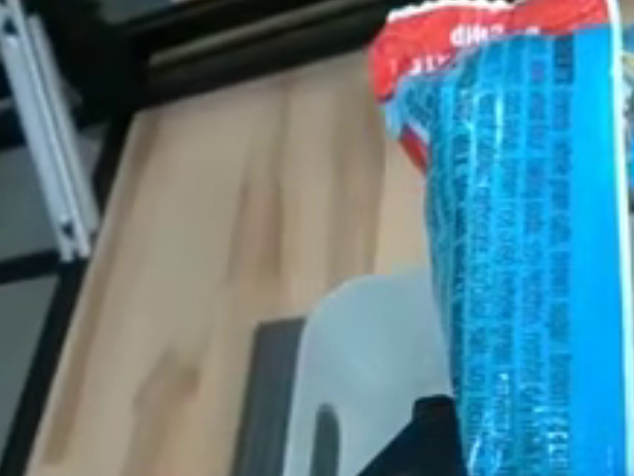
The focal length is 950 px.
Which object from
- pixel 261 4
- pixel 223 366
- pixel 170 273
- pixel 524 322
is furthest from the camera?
pixel 261 4

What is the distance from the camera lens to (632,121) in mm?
403

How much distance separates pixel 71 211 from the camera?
0.579 metres

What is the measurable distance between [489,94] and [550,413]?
0.110 ft

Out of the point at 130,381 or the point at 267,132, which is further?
the point at 267,132

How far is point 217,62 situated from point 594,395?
1.752ft

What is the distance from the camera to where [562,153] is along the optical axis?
0.092 meters

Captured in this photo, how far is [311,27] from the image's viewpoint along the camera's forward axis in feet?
1.858

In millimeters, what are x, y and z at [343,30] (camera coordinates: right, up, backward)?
(17, 118, -556)

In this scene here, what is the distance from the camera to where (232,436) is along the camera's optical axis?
445mm

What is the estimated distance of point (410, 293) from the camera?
347 millimetres

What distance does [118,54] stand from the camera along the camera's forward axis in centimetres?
61.0

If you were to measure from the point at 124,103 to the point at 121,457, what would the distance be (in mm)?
247

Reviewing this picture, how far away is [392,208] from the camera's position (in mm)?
477

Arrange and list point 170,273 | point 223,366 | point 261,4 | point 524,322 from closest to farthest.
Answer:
point 524,322 < point 223,366 < point 170,273 < point 261,4

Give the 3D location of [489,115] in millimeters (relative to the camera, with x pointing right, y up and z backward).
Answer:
(18, 12, -96)

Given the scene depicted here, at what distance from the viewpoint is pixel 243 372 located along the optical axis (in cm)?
46.5

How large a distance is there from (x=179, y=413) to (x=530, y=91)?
39.7 centimetres

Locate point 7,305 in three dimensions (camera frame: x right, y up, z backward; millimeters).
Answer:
(-620, -139, -2037)

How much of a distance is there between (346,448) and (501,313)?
10.51 inches

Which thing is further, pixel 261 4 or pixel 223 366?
pixel 261 4

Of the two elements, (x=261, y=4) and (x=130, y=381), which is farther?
(x=261, y=4)
